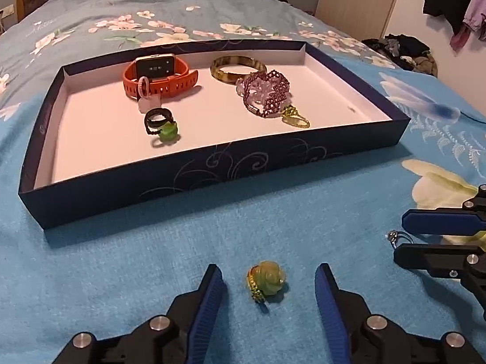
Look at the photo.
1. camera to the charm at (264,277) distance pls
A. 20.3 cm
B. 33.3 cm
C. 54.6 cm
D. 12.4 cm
D.
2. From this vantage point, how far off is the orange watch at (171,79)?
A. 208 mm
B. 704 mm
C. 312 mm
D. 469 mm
A.
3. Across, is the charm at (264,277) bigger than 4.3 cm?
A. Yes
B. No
B.
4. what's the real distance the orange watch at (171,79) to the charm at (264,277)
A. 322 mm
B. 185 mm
B.
